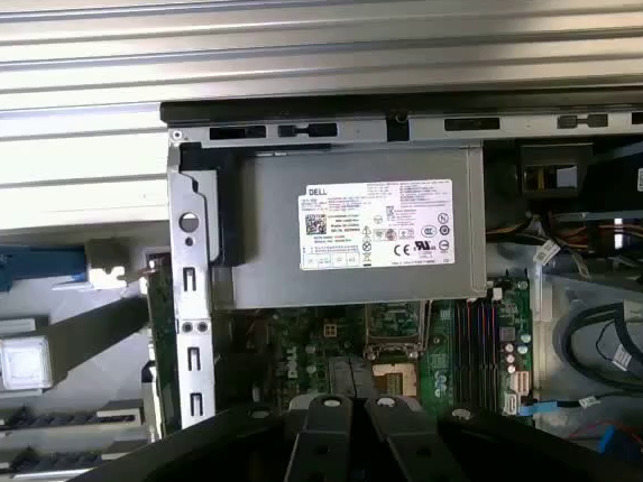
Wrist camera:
What's the distance from my viewpoint to the ram located at column 477, row 352 (metres)?
0.364 meters
What's the distance from my viewpoint to the spot at column 534, row 93 (metres)?
0.215 meters
What's the distance from my viewpoint to the spot at column 11, row 148 (metres)?
0.373 meters
What's the distance from my viewpoint to the spot at column 125, row 350 (metres)?
0.370 meters
